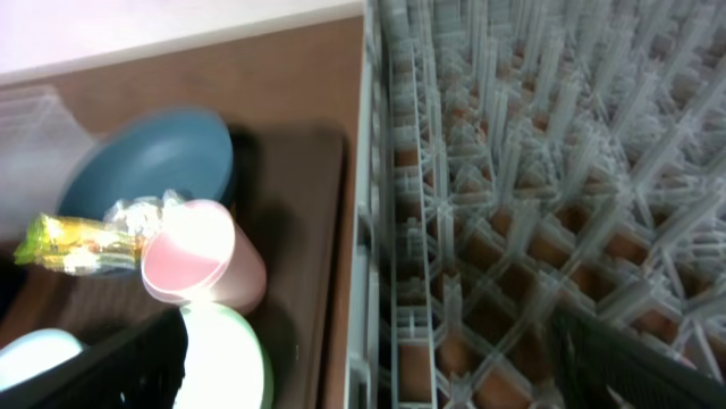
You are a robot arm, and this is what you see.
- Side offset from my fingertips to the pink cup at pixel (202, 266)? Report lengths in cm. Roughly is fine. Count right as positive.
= -13
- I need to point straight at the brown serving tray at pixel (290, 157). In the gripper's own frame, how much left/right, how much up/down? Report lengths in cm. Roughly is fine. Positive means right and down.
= [-8, 5]
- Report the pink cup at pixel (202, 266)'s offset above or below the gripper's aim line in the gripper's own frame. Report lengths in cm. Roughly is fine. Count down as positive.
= 10
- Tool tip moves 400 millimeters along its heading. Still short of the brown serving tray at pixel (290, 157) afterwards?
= nope
